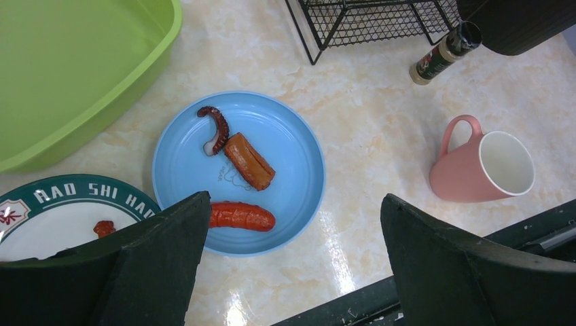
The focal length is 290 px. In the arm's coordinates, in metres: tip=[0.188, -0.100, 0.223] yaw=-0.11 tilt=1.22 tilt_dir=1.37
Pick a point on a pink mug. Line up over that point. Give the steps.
Pink mug: at (483, 172)
Where the gripper would land: (249, 236)
Gap right in the picture ≈ 0.254 m
Gap up in the picture ≈ 0.068 m
Picture right, in the arm's axes = (cos(yaw), sin(yaw)) = (cos(-0.11), sin(-0.11)) = (0.994, -0.110)
Picture up, in the arm's axes = (-sin(yaw), cos(yaw)) = (0.110, 0.994)
Move = gap right · picture right + gap up · picture up = 0.254 · (0.994, -0.110) + 0.068 · (0.110, 0.994) = (0.260, 0.040) m
Goal = tip + move = (0.188, -0.100) + (0.260, 0.040) = (0.448, -0.060) m
Distance to move = √(0.260² + 0.040²) = 0.263 m
Lined up before moving (within 0.02 m)? 0.263 ≥ 0.02, so no
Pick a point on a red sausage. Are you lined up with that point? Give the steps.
Red sausage: at (240, 215)
Where the gripper would land: (249, 236)
Gap right in the picture ≈ -0.013 m
Gap up in the picture ≈ 0.021 m
Picture right, in the arm's axes = (cos(yaw), sin(yaw)) = (cos(-0.11), sin(-0.11)) = (0.994, -0.110)
Picture up, in the arm's axes = (-sin(yaw), cos(yaw)) = (0.110, 0.994)
Move = gap right · picture right + gap up · picture up = -0.013 · (0.994, -0.110) + 0.021 · (0.110, 0.994) = (-0.011, 0.022) m
Goal = tip + move = (0.188, -0.100) + (-0.011, 0.022) = (0.177, -0.078) m
Distance to move = √((-0.011)² + 0.022²) = 0.025 m
Lined up (within 0.02 m)? 0.025 ≥ 0.02, so no
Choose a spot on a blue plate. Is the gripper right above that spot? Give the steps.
Blue plate: at (189, 172)
Where the gripper would land: (249, 236)
Gap right in the picture ≈ -0.074 m
Gap up in the picture ≈ 0.071 m
Picture right, in the arm's axes = (cos(yaw), sin(yaw)) = (cos(-0.11), sin(-0.11)) = (0.994, -0.110)
Picture up, in the arm's axes = (-sin(yaw), cos(yaw)) = (0.110, 0.994)
Move = gap right · picture right + gap up · picture up = -0.074 · (0.994, -0.110) + 0.071 · (0.110, 0.994) = (-0.066, 0.079) m
Goal = tip + move = (0.188, -0.100) + (-0.066, 0.079) = (0.122, -0.021) m
Distance to move = √((-0.066)² + 0.079²) = 0.103 m
Lined up (within 0.02 m)? 0.103 ≥ 0.02, so no
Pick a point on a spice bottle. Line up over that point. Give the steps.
Spice bottle: at (460, 41)
Where the gripper would land: (249, 236)
Gap right in the picture ≈ 0.262 m
Gap up in the picture ≈ 0.254 m
Picture right, in the arm's axes = (cos(yaw), sin(yaw)) = (cos(-0.11), sin(-0.11)) = (0.994, -0.110)
Picture up, in the arm's axes = (-sin(yaw), cos(yaw)) = (0.110, 0.994)
Move = gap right · picture right + gap up · picture up = 0.262 · (0.994, -0.110) + 0.254 · (0.110, 0.994) = (0.288, 0.224) m
Goal = tip + move = (0.188, -0.100) + (0.288, 0.224) = (0.476, 0.124) m
Distance to move = √(0.288² + 0.224²) = 0.365 m
Lined up before moving (within 0.02 m)? 0.365 ≥ 0.02, so no
